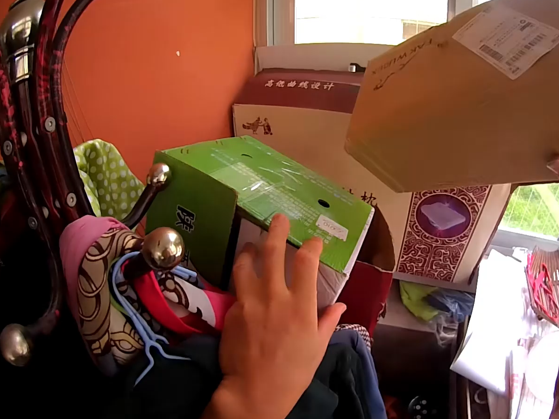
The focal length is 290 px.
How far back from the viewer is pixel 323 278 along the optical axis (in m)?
0.28

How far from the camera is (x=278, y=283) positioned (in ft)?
0.77

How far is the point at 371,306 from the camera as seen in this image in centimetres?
50.3

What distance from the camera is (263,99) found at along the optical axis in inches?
25.39

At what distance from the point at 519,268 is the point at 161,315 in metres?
0.86

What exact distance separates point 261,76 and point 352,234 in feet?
1.79

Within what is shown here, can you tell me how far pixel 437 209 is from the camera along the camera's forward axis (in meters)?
0.58

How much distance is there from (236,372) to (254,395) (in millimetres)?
24

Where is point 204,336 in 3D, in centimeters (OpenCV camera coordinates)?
(-7.1, 10.9, 23.2)

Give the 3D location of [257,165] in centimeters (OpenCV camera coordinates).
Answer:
(-3.0, -5.9, 38.3)

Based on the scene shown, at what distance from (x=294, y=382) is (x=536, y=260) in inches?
29.47

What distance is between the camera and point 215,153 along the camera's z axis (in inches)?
14.48

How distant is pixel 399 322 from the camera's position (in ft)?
2.67

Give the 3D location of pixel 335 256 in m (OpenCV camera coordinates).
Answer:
(0.057, 0.048, 0.286)

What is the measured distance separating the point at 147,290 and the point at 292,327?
0.12 m

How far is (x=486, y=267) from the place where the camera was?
0.61 metres

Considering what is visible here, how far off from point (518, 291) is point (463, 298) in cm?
23.5

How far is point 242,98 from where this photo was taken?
2.209ft
